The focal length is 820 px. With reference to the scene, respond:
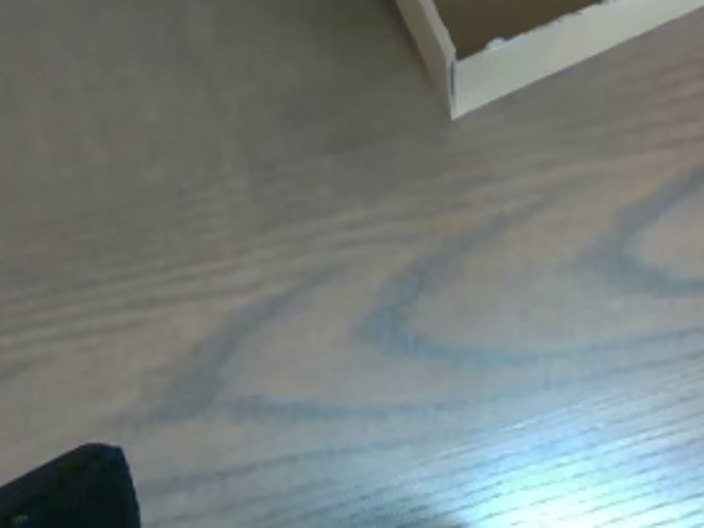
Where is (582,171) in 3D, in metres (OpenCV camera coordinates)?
(0.110, -0.044, 0.376)

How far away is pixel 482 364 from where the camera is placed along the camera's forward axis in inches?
14.90

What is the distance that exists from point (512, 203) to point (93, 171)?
0.197 m

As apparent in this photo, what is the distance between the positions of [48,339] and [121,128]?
0.102 meters

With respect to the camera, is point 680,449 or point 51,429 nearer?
point 680,449

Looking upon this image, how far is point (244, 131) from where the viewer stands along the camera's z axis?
1.308ft

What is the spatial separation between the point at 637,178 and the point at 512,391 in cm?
11.7

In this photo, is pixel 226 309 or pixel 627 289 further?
pixel 226 309

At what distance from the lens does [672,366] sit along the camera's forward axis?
36.6cm

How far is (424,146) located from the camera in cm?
38.7

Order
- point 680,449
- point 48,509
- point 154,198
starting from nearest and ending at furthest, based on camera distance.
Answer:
1. point 48,509
2. point 680,449
3. point 154,198

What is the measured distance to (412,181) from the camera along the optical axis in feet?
1.269

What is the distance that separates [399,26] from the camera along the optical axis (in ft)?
1.282

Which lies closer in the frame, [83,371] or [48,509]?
[48,509]

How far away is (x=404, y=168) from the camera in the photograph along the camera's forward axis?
387 mm

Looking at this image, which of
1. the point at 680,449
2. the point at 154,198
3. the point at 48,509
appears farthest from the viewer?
the point at 154,198

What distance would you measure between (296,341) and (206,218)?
7.1cm

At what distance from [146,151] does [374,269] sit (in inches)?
4.77

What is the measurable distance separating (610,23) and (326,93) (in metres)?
0.139

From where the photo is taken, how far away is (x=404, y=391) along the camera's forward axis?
1.255ft

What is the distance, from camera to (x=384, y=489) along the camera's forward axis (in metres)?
0.382

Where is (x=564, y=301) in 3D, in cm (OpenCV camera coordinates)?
(10.0, 1.8, 37.4)

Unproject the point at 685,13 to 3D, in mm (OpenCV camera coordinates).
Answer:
(163, -123, 373)
